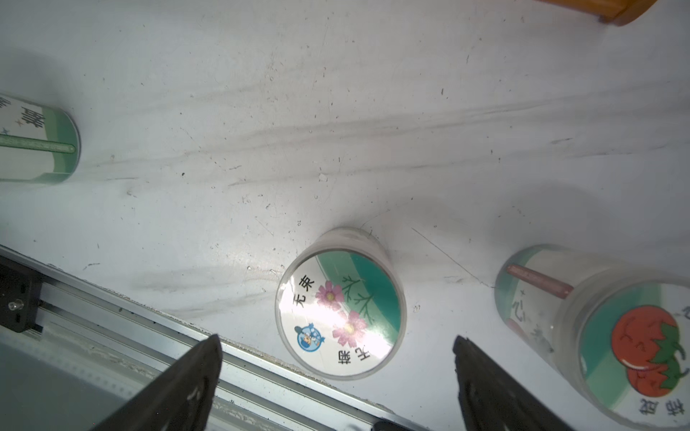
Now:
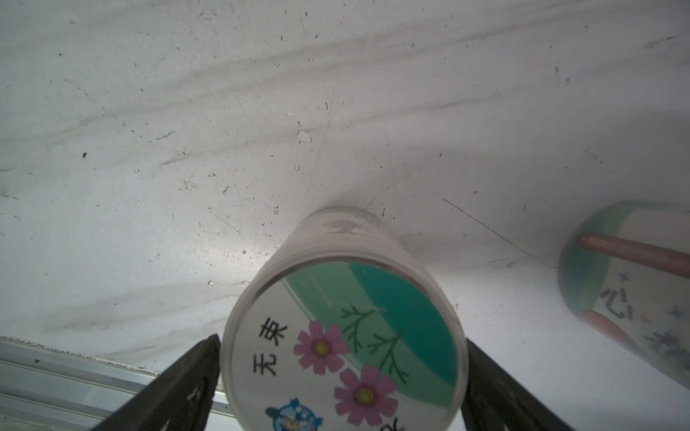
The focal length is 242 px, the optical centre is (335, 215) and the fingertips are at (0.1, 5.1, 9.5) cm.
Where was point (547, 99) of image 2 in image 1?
[485, 170]
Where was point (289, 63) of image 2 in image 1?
[318, 131]
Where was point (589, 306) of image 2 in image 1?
[508, 315]
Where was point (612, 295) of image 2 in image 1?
[517, 305]
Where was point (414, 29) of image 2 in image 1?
[398, 119]
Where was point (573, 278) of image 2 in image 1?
[501, 295]
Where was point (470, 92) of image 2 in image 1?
[433, 160]
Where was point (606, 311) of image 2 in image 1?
[515, 318]
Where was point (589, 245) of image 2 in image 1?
[510, 271]
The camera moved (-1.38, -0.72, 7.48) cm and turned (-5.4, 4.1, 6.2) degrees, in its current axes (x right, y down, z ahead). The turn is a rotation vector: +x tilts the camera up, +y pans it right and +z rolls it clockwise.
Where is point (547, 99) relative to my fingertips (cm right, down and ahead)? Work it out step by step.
In image 1: (485, 170)
Lens distortion: small
Without the rotation = (485, 170) rotated by (5.4, -4.1, -6.2) degrees = (459, 133)
Shift in x = 459 − 547 = -88 px
Pixels from centre = 459 − 335 = 124 px
Depth = (focal length × move right − pixels from centre × move ahead) / shift = (242 × (-1.38) − 124 × 7.48) / (-88) = (-333.96 − 927.52) / (-88) = -1261.48 / (-88) = 14.3 cm
Right of the camera ≈ 12.6 cm
Down from the camera ≈ -6.4 cm
From the fingertips = (right, down, depth) − fingertips = (12.6, -6.4, 14.3) − (0.1, 5.1, 9.5) = (12.5, -11.5, 4.8) cm
Between the fingers? no
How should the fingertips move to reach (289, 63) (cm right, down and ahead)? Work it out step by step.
In image 1: (318, 131)
Lens distortion: small
Without the rotation = (318, 131) rotated by (5.4, -4.1, -6.2) degrees = (289, 107)
Shift in y = 107 − 63 = 44 px
Pixels from centre = 107 − 215 = -108 px
Depth = (focal length × move down − pixels from centre × move ahead) / shift = (242 × (-0.72) − (-108) × 7.48) / 44 = (-174.24 − (-807.84)) / 44 = 633.6 / 44 = 14.4 cm
Right of the camera ≈ -2.7 cm
Down from the camera ≈ -8.5 cm
From the fingertips = (right, down, depth) − fingertips = (-2.7, -8.5, 14.4) − (0.1, 5.1, 9.5) = (-2.8, -13.6, 4.9) cm
Between the fingers? no
